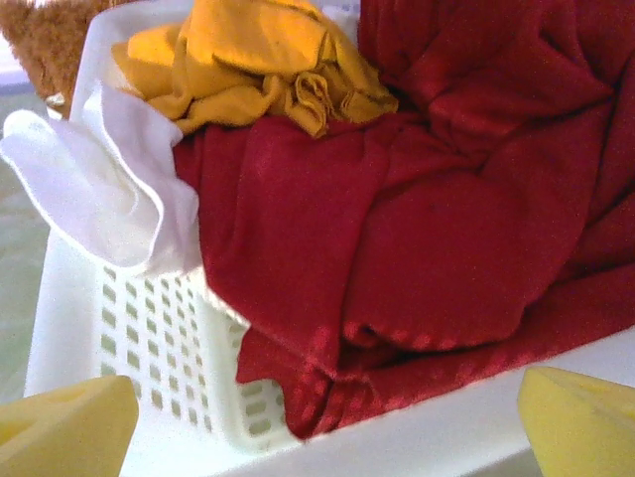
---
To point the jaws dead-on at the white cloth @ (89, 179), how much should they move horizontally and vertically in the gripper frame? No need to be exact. 0.08 metres left and 0.03 metres up
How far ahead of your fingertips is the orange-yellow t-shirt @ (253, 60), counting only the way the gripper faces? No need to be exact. 0.15 metres
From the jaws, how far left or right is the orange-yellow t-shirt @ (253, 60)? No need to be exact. 0.04 metres left
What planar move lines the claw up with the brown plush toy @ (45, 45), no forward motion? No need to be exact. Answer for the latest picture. 0.22 metres left and 0.08 metres up
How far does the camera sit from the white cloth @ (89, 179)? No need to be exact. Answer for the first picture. 0.14 metres
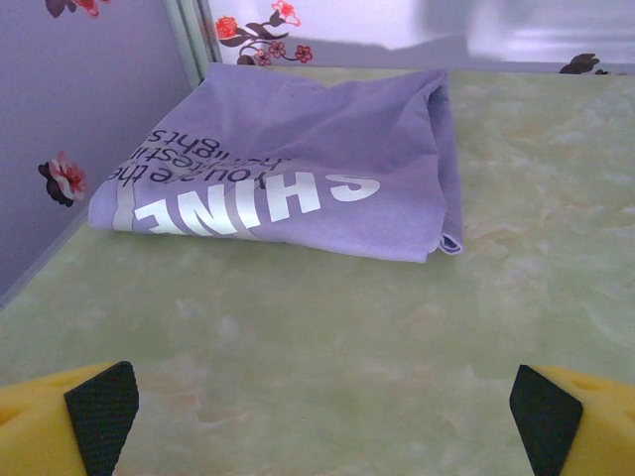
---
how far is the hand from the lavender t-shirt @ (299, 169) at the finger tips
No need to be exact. 0.15 metres
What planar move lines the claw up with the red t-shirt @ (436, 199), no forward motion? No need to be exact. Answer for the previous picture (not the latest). 0.04 metres right and 0.02 metres up
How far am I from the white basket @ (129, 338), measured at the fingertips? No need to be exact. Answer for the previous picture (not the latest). 0.08 metres
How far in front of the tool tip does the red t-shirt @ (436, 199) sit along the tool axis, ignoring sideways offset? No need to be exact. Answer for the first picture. 0.07 metres
